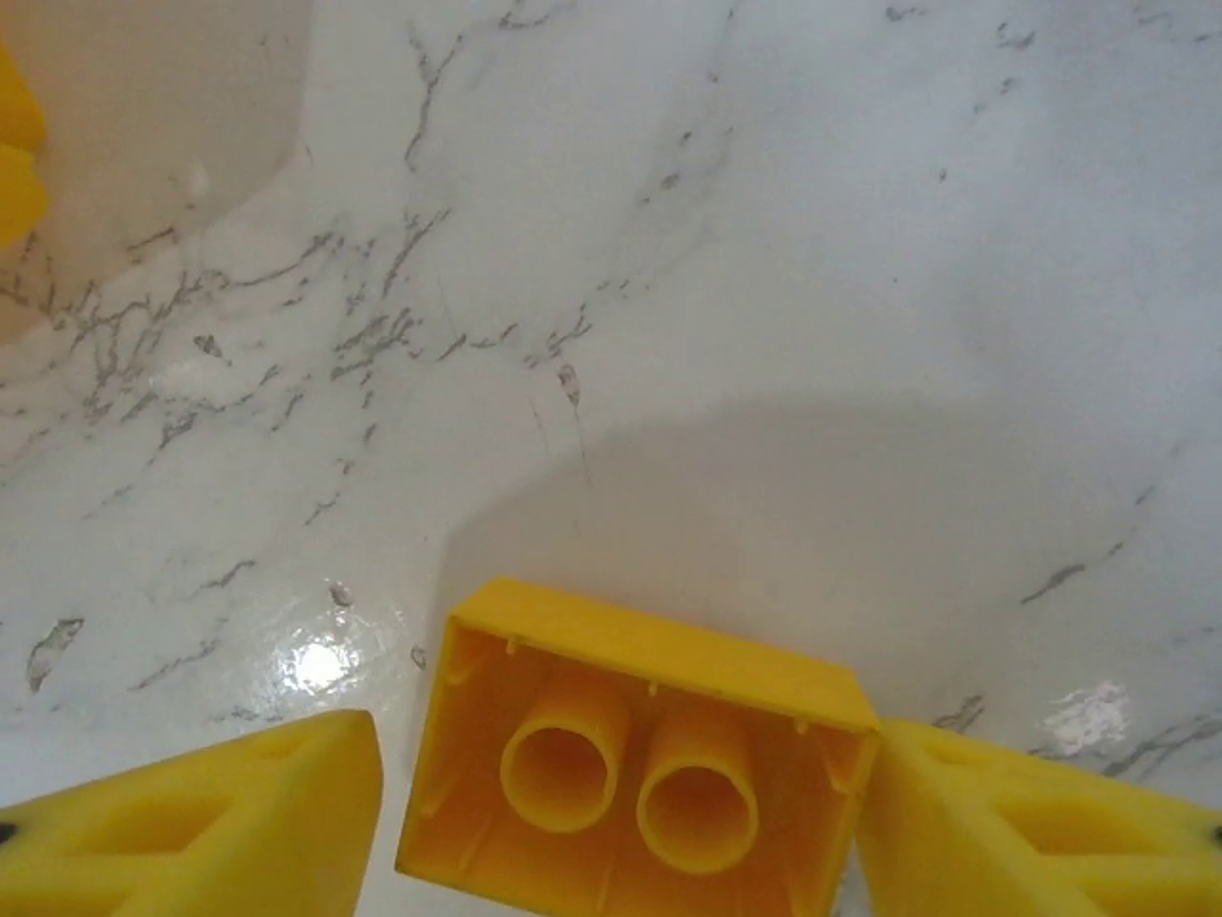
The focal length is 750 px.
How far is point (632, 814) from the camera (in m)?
0.090
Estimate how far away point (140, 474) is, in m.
0.112
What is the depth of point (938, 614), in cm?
9.8
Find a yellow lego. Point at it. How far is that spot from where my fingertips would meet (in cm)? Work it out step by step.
Where the fingertips would meet: pixel (615, 755), depth ≈ 9.3 cm
Yellow lego: pixel (663, 772), depth ≈ 8.0 cm
Ahead = object depth - fingertip depth = 8.0 - 9.3 = -1.3 cm
Right of the fingertips ≈ 0.5 cm
Down from the fingertips ≈ -0.3 cm
Total distance = √(ahead² + right² + down²) = √((-1.3)² + 0.5² + (-0.3)²) = 1.4 cm
